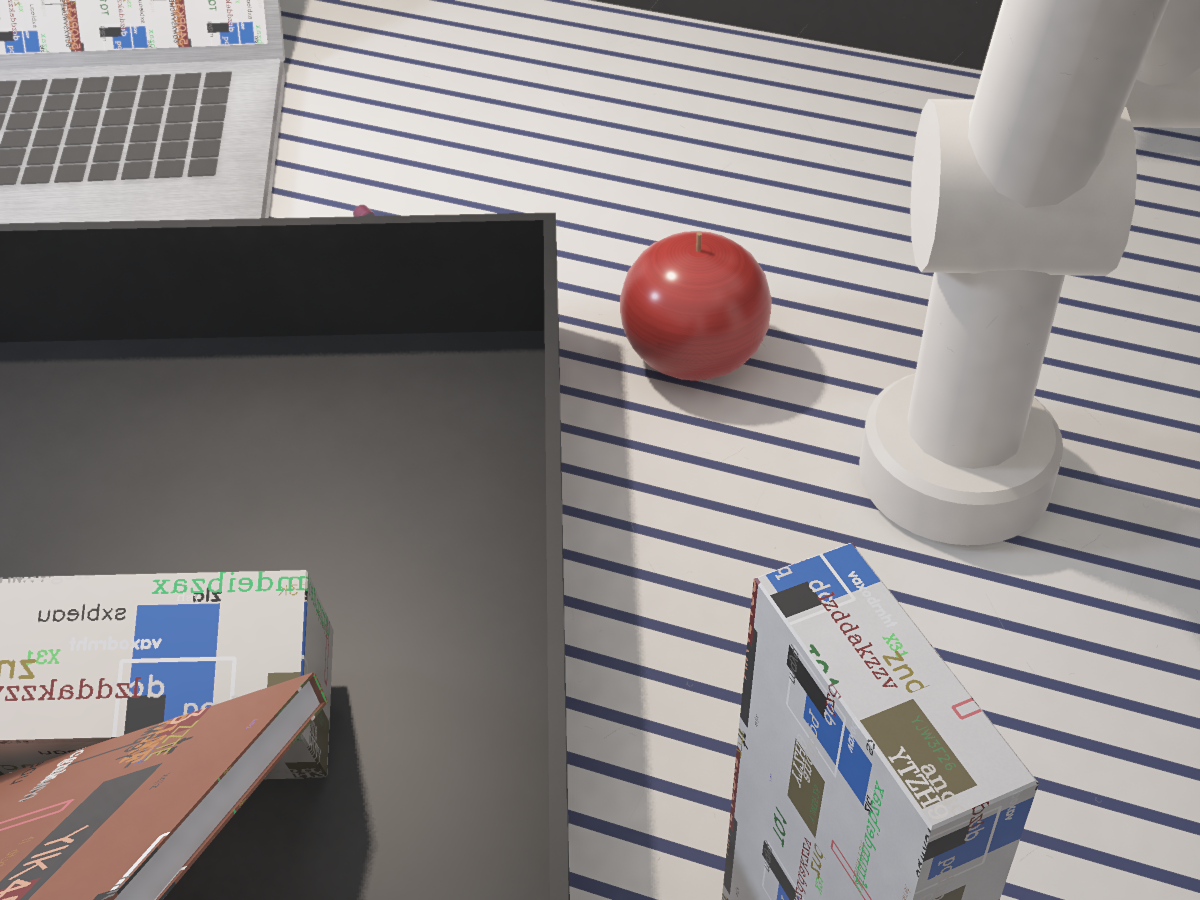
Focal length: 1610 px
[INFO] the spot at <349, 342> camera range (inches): 33.2
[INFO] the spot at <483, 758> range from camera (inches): 26.0
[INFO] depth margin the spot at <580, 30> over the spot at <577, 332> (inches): 8.6
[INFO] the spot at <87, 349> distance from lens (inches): 33.1
